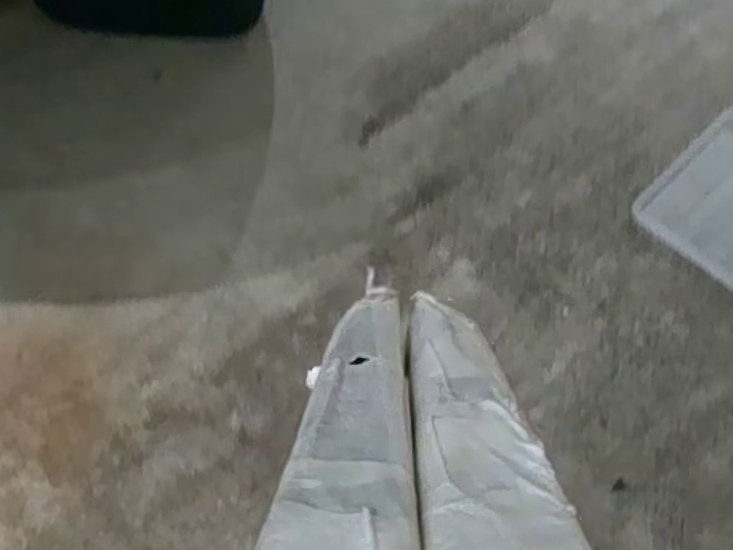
[request] What's the depth to the point at 345,137?
[reply] About 911 millimeters.
[request] Is the point at 208,368 more than 420 millimeters from where the picture was taken? (yes/no)
[reply] Yes.
[request] The point at 530,45 to the point at 267,432, how far?
[reply] About 522 millimeters.
[request] What is the Euclidean distance between the point at 208,368 and the point at 318,59?
[reply] About 377 millimeters.
